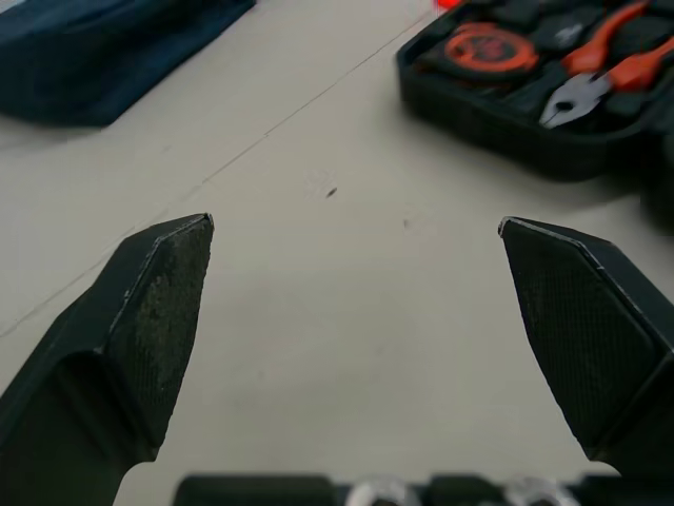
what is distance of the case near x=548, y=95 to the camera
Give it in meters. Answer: It's about 0.248 m away.
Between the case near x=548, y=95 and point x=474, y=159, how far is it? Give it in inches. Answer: About 2.2 in.
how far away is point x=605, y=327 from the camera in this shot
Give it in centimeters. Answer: 6.4 cm, roughly.
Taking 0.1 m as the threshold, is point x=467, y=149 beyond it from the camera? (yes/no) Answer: yes
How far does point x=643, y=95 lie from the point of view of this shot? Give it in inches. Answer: It's 8.9 in away.
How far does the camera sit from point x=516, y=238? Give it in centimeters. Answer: Roughly 9.3 cm.
